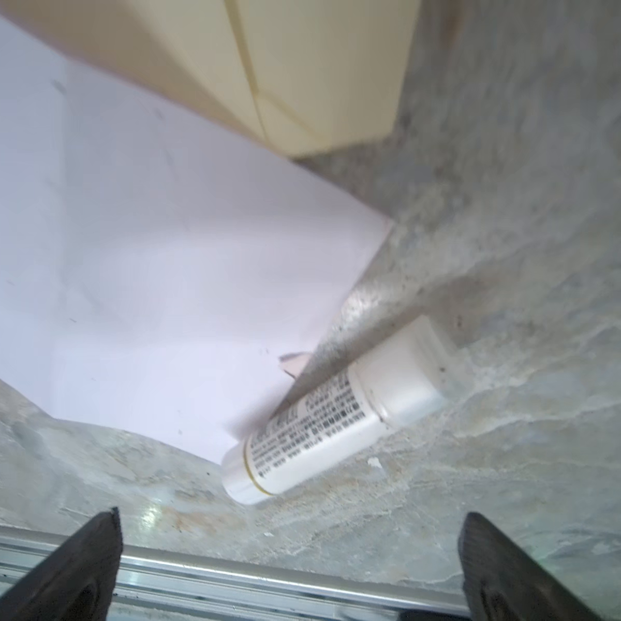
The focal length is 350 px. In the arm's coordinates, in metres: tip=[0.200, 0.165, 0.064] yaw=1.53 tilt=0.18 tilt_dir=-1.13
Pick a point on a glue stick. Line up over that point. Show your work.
Glue stick: pixel (339, 414)
Going straight down, the gripper lands at: (292, 432)
Offset right in the picture ≈ 0.014 m
Offset up in the picture ≈ 0.013 m
Picture right, in the arm's axes = (cos(yaw), sin(yaw)) = (cos(1.53), sin(1.53)) = (0.041, 0.999)
Picture up, in the arm's axes = (-sin(yaw), cos(yaw)) = (-0.999, 0.041)
Move = offset right · picture right + offset up · picture up = 0.014 · (0.041, 0.999) + 0.013 · (-0.999, 0.041) = (-0.012, 0.015) m
Target = tip + move = (0.200, 0.165) + (-0.012, 0.015) = (0.188, 0.180) m
Length of the move = √((-0.012)² + 0.015²) = 0.019 m
Lined up before moving (within 0.02 m)? 0.019 < 0.02, so yes
